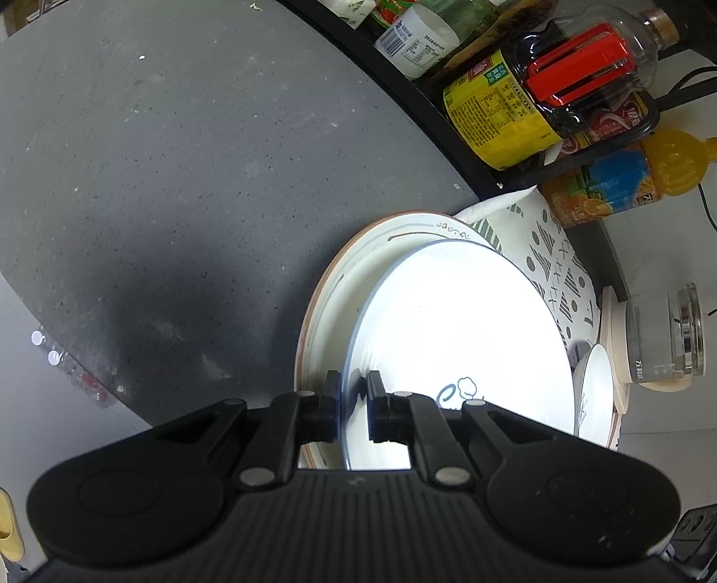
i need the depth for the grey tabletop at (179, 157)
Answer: 158 mm
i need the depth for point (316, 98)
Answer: 215 mm
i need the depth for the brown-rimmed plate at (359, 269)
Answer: 162 mm
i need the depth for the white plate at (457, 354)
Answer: 204 mm
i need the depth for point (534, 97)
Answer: 195 mm
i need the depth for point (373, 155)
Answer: 234 mm
